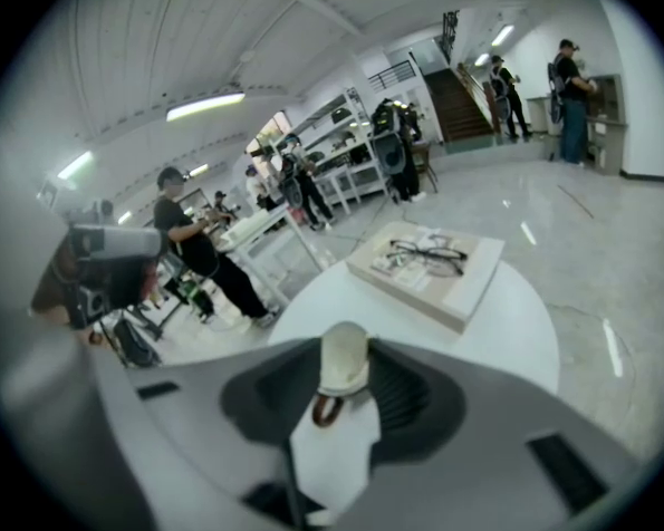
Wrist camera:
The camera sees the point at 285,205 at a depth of 4ft.
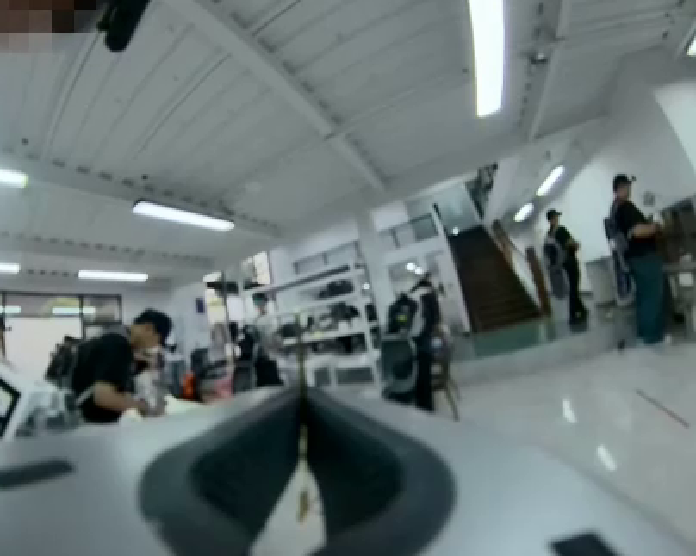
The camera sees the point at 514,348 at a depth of 10ft.
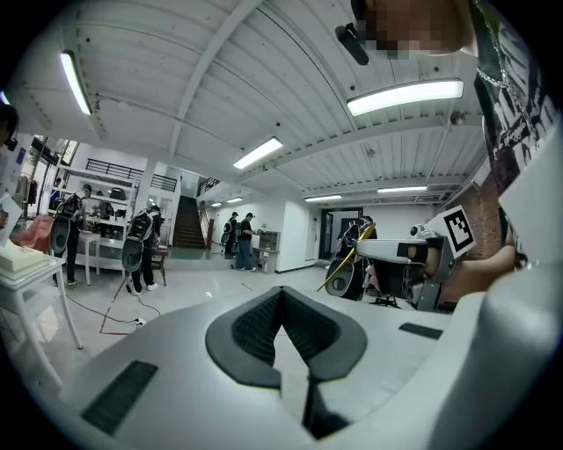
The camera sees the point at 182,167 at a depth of 9ft.
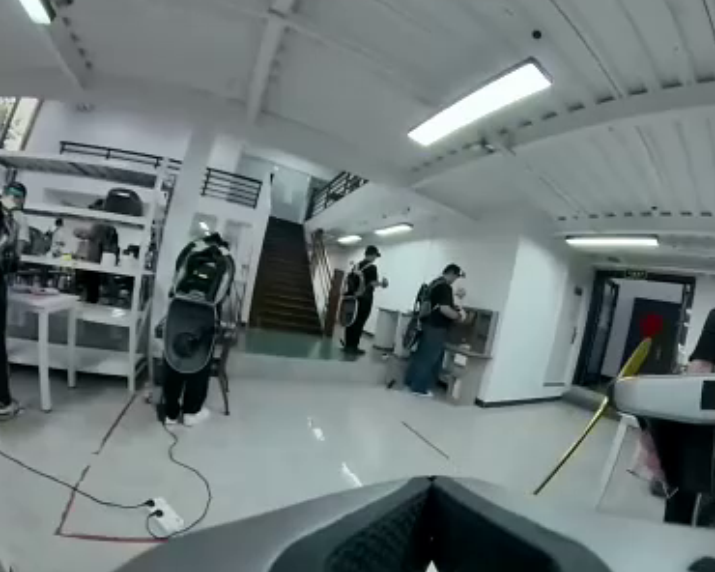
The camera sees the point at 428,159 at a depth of 11ft.
